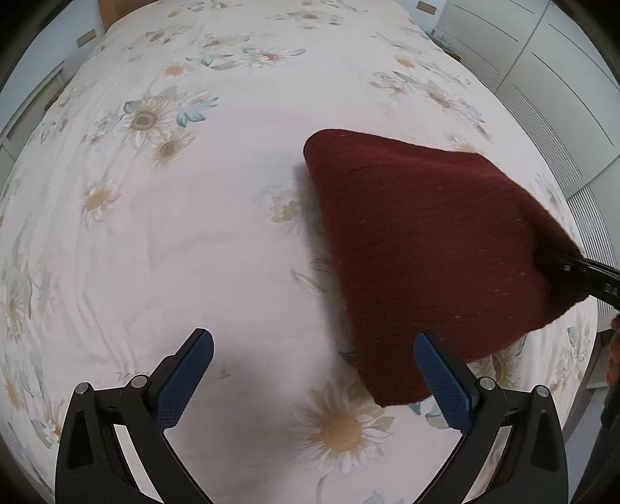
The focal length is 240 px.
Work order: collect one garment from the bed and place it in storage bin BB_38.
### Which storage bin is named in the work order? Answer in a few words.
BB_38

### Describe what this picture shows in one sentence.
A dark red piece of fabric lies on a bed with a pale floral sheet, with a black gripper with blue pads at the bottom and another black tool holding the fabric at the right.

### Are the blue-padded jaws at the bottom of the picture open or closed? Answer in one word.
Open

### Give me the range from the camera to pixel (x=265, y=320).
197 mm

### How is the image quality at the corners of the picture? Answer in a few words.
Darkened corners

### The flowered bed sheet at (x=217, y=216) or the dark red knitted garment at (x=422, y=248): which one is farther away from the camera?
The flowered bed sheet

